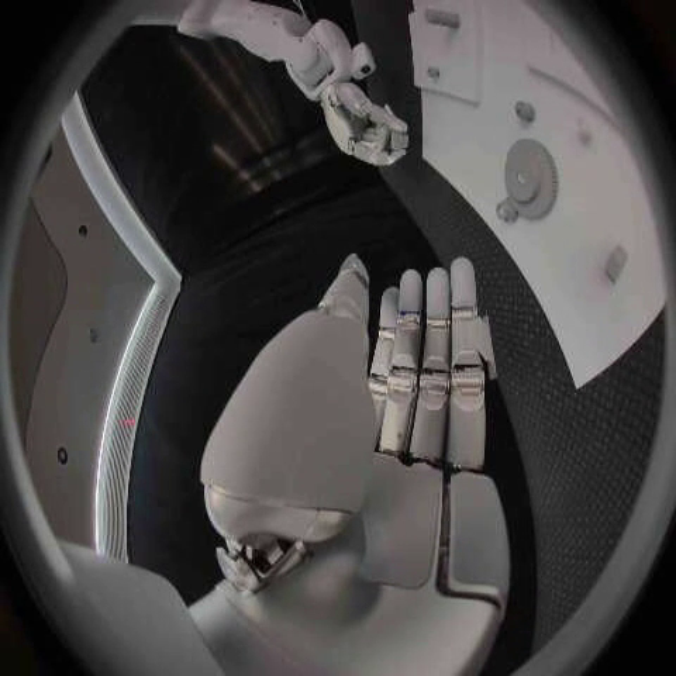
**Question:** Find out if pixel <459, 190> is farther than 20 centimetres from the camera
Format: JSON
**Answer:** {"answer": true}

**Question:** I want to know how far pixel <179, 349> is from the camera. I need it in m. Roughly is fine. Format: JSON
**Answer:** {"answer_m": 1.04}

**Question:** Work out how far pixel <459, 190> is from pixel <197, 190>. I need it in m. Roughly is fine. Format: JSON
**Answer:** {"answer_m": 1.59}

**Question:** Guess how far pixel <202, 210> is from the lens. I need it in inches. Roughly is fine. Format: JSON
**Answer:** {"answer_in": 44}

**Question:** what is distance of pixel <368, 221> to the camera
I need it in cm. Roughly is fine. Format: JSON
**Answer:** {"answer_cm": 112}

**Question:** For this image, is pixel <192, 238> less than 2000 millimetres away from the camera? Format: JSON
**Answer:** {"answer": true}

